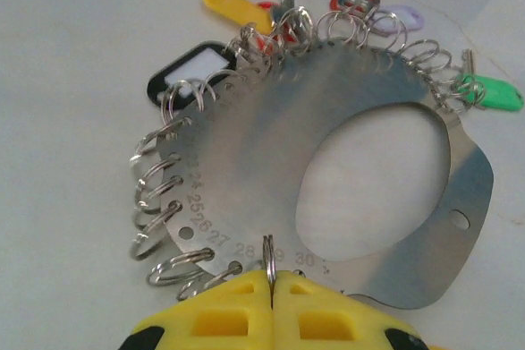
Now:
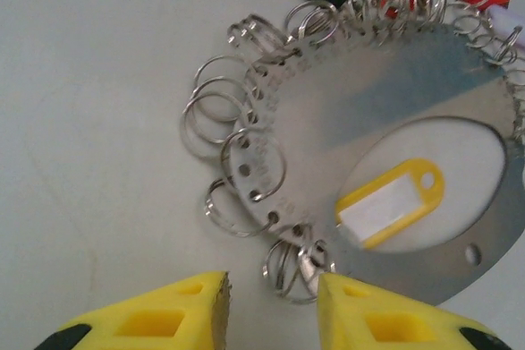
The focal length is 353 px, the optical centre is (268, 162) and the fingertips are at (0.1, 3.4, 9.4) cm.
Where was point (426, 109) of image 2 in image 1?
[346, 110]
